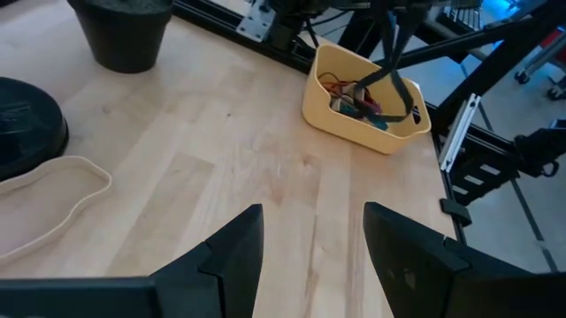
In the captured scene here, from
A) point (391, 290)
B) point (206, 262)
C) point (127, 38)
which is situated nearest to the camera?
point (206, 262)

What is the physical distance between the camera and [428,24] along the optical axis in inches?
33.36

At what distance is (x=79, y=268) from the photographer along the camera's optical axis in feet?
0.804

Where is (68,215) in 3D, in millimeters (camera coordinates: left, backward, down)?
(203, -265, 50)

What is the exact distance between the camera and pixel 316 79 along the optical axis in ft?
1.360

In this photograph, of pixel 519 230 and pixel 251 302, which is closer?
pixel 251 302

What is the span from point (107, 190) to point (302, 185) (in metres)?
0.227

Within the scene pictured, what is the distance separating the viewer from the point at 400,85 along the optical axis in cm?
46.4

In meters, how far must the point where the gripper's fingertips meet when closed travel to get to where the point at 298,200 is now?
0.265

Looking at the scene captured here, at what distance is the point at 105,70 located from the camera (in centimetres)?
38.8

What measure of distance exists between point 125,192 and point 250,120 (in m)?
0.199

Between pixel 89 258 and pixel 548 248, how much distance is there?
2588mm

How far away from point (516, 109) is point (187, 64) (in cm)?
386.9

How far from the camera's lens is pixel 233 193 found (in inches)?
13.56

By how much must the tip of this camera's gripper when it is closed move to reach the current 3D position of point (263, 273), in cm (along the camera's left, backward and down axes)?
(3.3, -19.1, 9.8)

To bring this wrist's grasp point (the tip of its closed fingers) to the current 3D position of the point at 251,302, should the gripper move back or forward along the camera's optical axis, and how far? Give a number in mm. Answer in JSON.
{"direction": "back", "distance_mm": 24}

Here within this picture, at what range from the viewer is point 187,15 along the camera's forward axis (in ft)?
1.710

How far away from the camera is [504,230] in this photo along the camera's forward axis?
72.57 inches

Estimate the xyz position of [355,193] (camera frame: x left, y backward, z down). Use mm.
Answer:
(-101, -416, 45)

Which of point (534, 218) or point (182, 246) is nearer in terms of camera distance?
point (182, 246)

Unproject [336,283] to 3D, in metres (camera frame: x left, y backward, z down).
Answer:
(-0.058, -0.321, 0.138)

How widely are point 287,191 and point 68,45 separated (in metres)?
0.361

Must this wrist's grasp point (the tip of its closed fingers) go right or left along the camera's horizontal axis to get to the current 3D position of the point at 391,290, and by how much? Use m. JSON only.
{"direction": "right", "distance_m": 0.022}

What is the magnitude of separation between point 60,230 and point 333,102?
39.1cm

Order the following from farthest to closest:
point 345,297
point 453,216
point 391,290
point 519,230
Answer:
point 519,230
point 453,216
point 345,297
point 391,290

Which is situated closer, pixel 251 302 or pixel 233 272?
pixel 233 272

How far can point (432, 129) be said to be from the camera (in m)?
0.607
